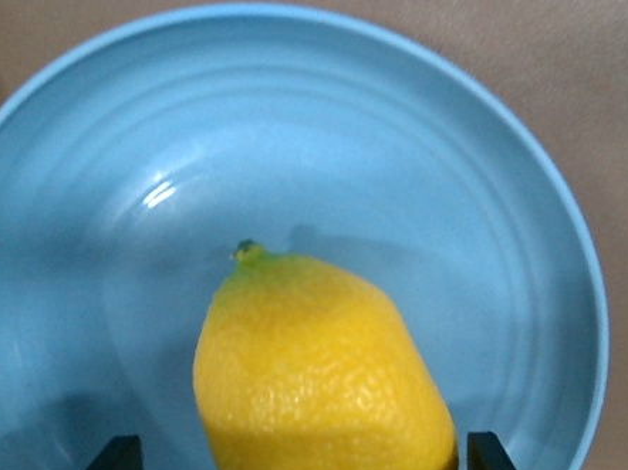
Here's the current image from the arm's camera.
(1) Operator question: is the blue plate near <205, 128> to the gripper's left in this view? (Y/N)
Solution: Y
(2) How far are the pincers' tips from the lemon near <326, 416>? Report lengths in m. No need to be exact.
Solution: around 0.05 meters
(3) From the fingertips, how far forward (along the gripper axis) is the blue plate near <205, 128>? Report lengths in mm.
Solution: around 5 millimeters
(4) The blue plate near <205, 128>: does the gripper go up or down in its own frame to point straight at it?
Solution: up
